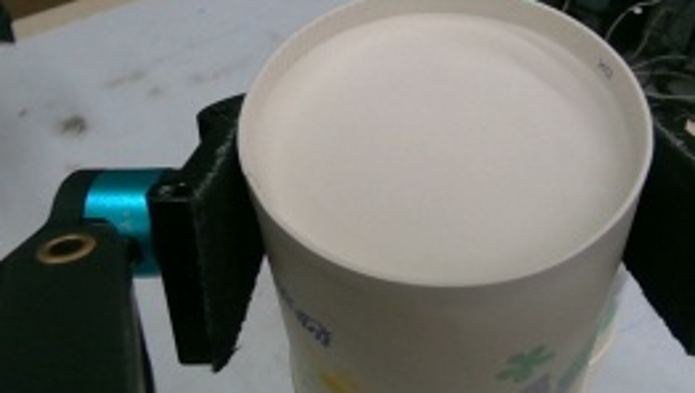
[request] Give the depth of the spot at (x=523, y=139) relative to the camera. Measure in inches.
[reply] Around 3.2 in.
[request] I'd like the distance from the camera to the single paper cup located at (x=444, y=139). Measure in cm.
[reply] Around 8.3 cm.
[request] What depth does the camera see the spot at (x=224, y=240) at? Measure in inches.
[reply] Around 3.3 in.
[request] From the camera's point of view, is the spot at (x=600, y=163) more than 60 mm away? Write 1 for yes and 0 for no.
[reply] 1
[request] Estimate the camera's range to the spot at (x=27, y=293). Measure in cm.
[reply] Around 6.4 cm.
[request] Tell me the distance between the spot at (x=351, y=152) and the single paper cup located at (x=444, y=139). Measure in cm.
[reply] Around 1.4 cm.
